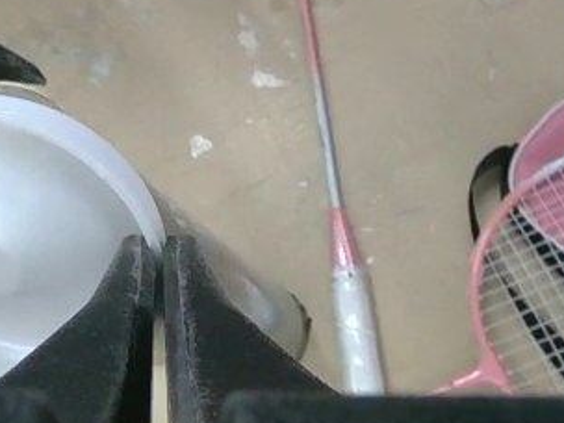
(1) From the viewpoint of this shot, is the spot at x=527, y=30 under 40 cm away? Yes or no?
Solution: No
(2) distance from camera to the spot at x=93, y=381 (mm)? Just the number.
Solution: 79
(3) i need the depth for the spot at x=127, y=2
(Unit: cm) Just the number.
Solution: 64.8
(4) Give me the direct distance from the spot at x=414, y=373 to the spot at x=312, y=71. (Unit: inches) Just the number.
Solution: 8.9
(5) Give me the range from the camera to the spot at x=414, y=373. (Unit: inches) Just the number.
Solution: 21.6
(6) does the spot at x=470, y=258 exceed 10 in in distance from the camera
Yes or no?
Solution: Yes
